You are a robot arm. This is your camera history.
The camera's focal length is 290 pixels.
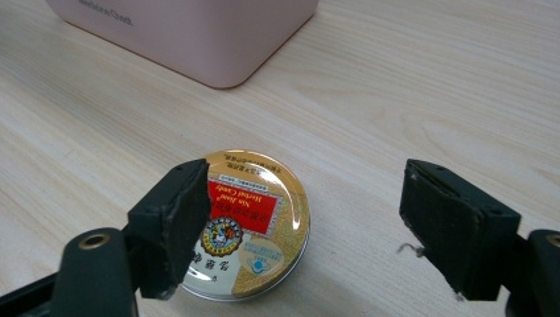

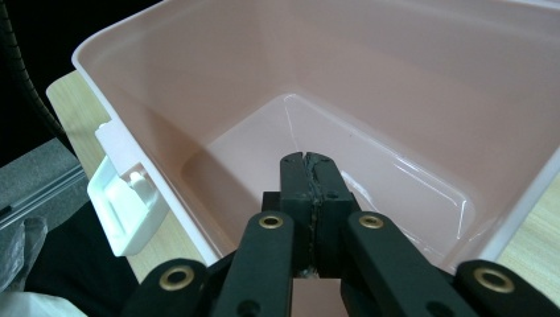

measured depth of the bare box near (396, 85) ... 18.8 centimeters
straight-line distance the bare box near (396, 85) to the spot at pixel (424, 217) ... 9.2 centimeters
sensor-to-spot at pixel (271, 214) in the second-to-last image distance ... 12.7 centimeters
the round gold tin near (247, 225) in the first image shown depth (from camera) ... 12.5 centimeters
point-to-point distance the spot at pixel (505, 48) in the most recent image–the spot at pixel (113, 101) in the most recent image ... 22.1 centimeters
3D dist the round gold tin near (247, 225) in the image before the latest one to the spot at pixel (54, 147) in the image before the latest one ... 14.0 centimeters
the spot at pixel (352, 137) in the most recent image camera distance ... 25.1 centimeters
